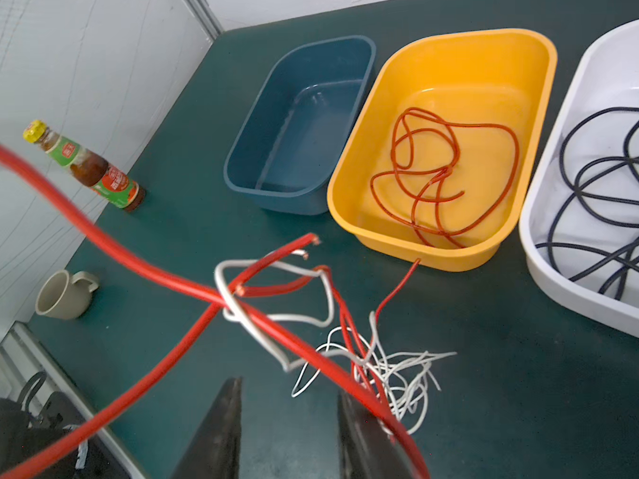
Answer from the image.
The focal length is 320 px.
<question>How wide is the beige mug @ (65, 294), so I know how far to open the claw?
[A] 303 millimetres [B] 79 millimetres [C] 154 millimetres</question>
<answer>B</answer>
